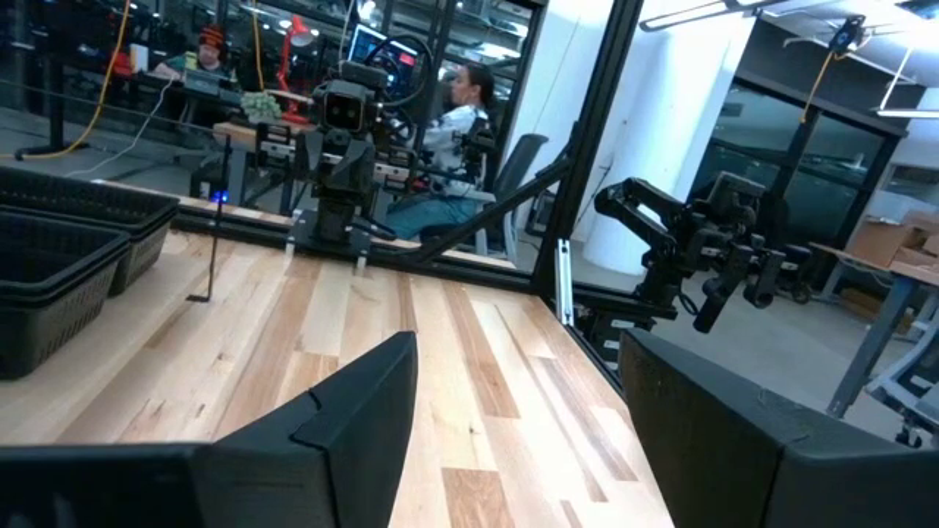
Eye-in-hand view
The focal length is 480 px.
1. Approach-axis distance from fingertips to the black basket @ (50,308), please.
13.9 cm
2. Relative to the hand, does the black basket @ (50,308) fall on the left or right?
left
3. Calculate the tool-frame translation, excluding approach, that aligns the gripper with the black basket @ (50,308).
24.5 cm to the left and 5.4 cm down
